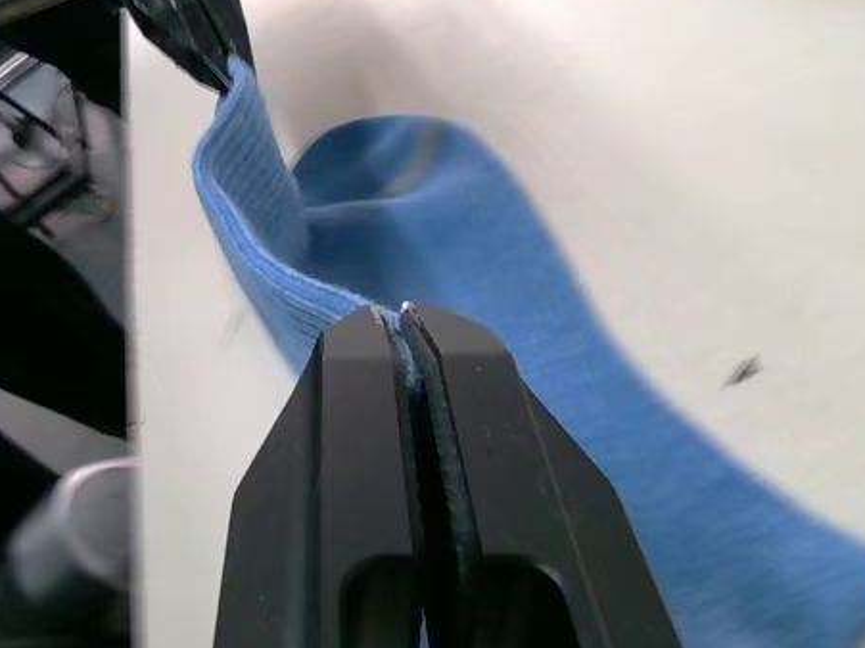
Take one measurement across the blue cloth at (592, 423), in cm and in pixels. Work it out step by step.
True span ~ 16.5 cm
Endpoints: (217, 112), (858, 643)
Span in the image = sqrt((858 - 217)**2 + (643 - 112)**2) = 832 px
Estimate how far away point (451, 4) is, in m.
0.29
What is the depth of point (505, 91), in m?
0.24
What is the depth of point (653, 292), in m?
0.18
